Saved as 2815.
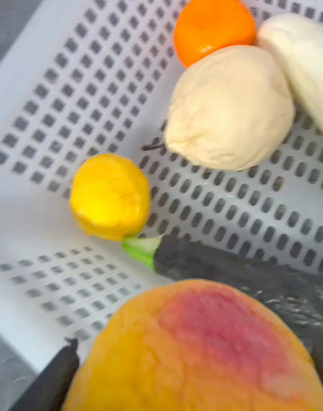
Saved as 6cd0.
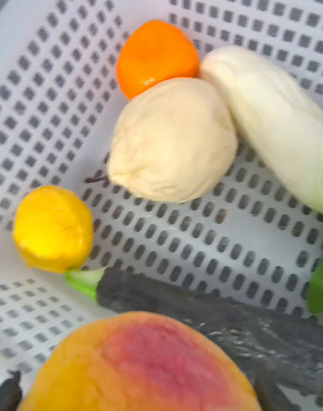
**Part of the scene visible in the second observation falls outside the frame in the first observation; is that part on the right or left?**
Right

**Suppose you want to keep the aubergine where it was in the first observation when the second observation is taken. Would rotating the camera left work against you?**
No

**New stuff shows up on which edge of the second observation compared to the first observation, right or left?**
Right

